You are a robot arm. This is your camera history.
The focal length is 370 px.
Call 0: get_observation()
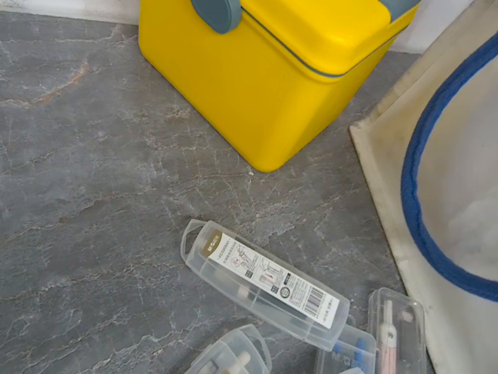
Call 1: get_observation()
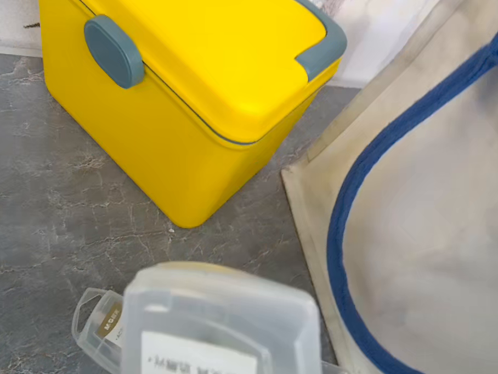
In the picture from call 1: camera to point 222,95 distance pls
210 millimetres
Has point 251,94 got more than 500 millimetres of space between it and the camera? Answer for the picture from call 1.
no
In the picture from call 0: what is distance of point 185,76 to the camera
351 millimetres
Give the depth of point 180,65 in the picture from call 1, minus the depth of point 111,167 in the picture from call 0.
-95 millimetres
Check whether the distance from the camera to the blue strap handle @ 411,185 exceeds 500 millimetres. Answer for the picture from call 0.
no
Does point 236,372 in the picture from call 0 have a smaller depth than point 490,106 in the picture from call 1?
no
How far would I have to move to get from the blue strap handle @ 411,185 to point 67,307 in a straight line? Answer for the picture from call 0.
266 millimetres
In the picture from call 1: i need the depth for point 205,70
212 millimetres
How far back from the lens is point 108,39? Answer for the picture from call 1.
222 millimetres
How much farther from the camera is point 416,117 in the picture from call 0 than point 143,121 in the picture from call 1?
87 millimetres
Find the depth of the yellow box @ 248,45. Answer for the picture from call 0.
284 millimetres
